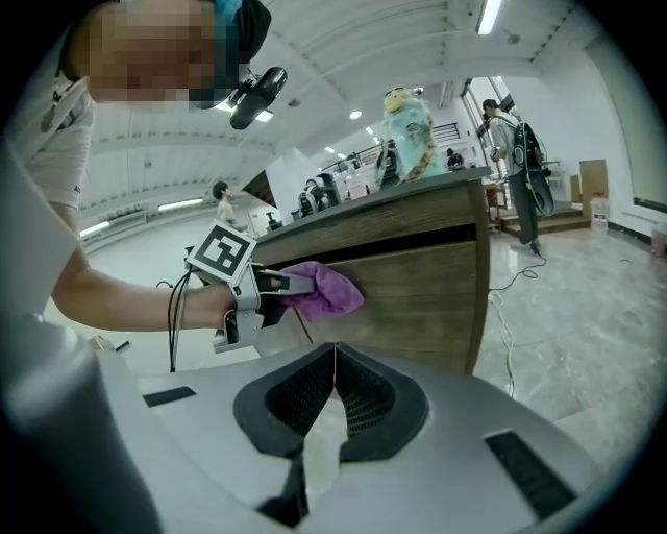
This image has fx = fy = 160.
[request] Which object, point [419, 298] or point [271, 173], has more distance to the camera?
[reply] Point [271, 173].
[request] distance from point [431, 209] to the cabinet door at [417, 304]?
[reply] Roughly 144 mm.
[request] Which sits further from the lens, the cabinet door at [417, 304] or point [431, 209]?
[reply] The cabinet door at [417, 304].
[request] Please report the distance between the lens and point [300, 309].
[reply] Roughly 275 mm.
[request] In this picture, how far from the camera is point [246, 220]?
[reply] Roughly 4934 mm.
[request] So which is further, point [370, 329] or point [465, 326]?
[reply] Point [370, 329].
